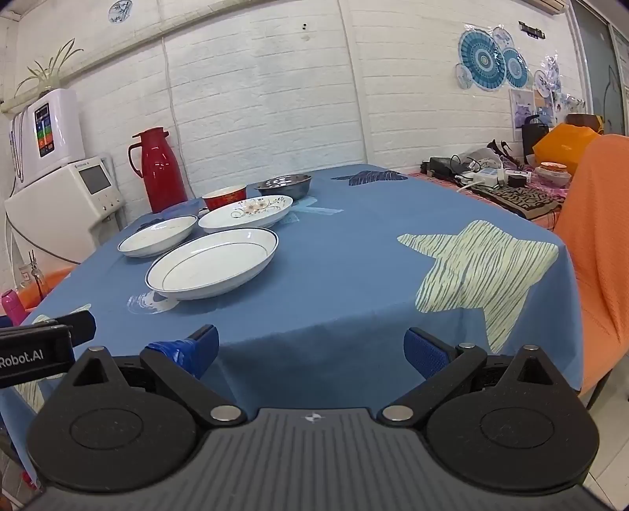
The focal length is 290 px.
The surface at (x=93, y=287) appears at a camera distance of 40.4 cm.
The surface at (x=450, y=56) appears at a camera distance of 96.2 cm.
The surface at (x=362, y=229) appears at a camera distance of 42.8 cm.
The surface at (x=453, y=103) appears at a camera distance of 104.9 cm.
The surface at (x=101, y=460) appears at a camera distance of 3.3 cm.
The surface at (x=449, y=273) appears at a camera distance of 27.5 cm.
